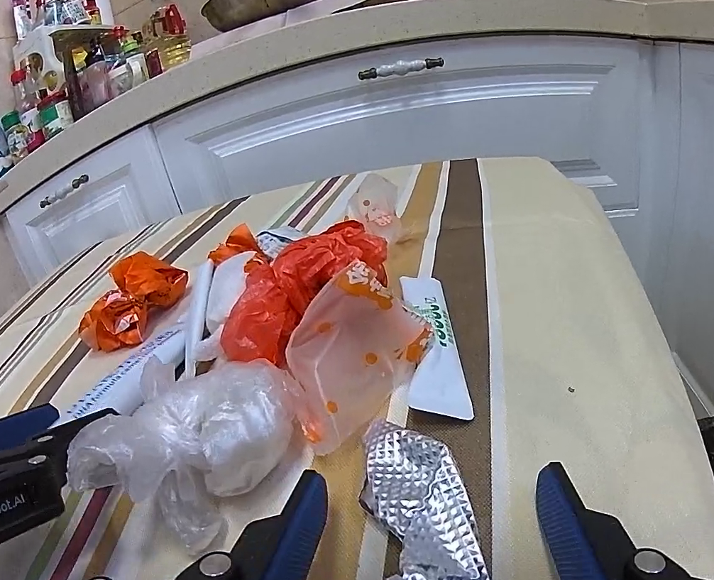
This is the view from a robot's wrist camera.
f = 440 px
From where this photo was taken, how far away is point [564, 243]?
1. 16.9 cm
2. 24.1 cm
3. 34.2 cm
2. 24.1 cm
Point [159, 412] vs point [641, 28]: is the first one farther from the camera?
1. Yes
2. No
2. No
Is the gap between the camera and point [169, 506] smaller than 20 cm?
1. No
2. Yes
2. Yes
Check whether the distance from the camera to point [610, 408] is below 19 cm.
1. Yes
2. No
1. Yes
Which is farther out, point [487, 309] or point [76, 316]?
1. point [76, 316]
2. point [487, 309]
1. point [76, 316]
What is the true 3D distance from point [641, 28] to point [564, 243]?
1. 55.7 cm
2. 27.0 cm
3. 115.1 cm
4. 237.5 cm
1. 55.7 cm
